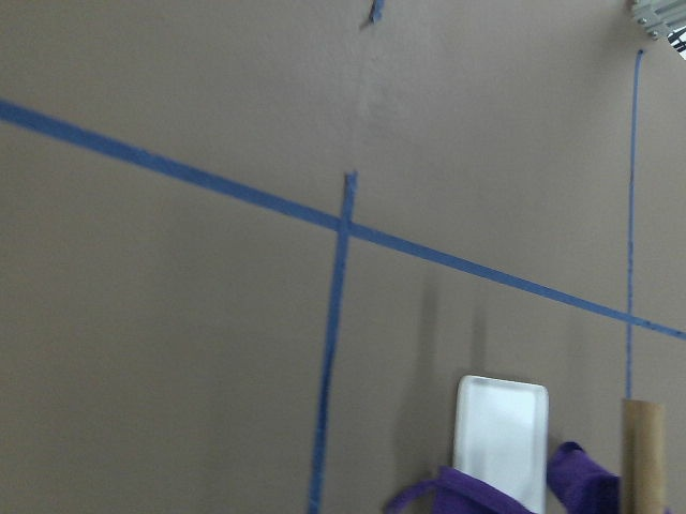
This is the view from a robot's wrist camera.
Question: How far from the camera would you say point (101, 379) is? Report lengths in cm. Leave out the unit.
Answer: 25.3

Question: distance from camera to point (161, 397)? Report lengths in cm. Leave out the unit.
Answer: 27.2

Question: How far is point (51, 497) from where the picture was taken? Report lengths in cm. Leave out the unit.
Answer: 24.2

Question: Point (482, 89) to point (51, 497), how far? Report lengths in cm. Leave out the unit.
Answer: 41.4

